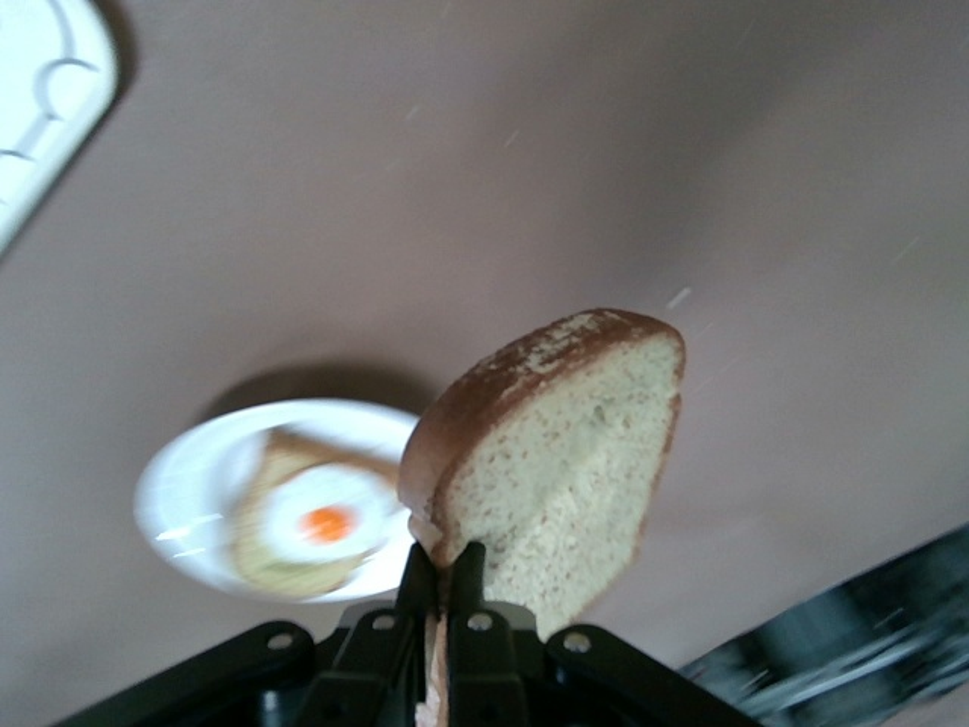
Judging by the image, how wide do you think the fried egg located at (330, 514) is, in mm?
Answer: Around 86 mm.
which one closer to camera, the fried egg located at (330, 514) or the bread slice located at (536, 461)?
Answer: The bread slice.
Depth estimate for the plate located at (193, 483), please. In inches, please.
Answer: Around 15.2 in.
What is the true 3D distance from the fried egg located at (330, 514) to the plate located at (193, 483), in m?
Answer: Around 0.092 m.
